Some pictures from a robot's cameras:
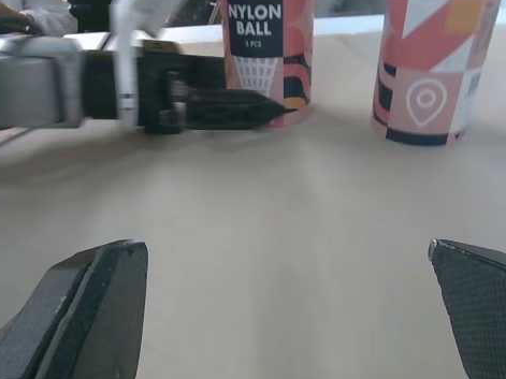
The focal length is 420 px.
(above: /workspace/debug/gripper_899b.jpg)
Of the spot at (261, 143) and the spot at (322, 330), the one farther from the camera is the spot at (261, 143).
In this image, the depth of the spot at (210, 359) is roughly 15.7 cm.
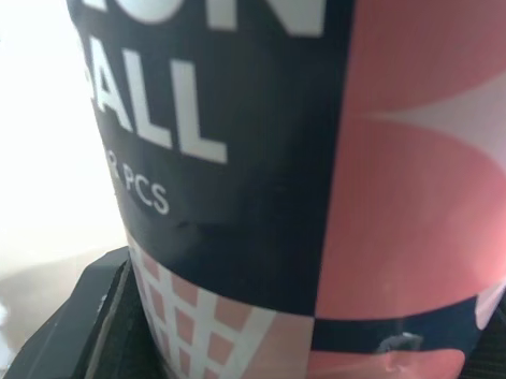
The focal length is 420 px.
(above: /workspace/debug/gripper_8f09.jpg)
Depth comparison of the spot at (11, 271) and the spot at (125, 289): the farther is the spot at (11, 271).
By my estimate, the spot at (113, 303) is 6.3 cm from the camera.
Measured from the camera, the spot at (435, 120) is 4.1 cm away.
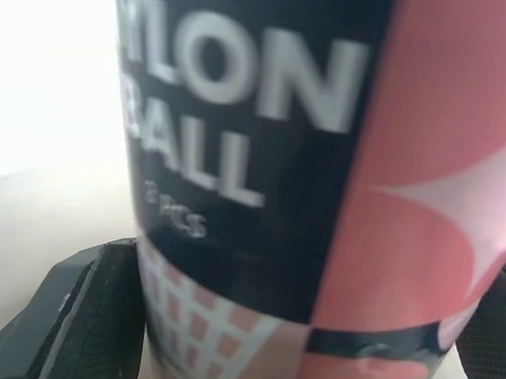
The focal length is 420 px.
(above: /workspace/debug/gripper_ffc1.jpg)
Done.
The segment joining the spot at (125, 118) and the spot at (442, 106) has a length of 4.1 cm.
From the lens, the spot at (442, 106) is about 4.2 cm away.
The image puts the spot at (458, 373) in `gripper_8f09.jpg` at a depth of 6.4 cm.
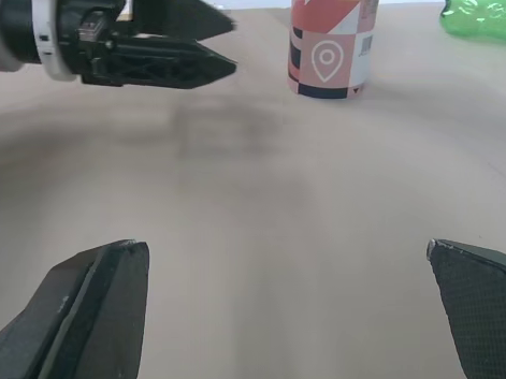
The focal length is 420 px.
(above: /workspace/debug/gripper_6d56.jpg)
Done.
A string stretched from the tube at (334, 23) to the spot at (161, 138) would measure 15.2 cm.
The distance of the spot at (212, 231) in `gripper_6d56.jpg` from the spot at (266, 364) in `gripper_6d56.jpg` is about 8.0 cm.
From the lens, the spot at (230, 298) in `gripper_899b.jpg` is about 18.2 cm away.
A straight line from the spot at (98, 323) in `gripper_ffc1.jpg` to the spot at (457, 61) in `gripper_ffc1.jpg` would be 5.8 cm long.
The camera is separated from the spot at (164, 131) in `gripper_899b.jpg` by 31.4 cm.
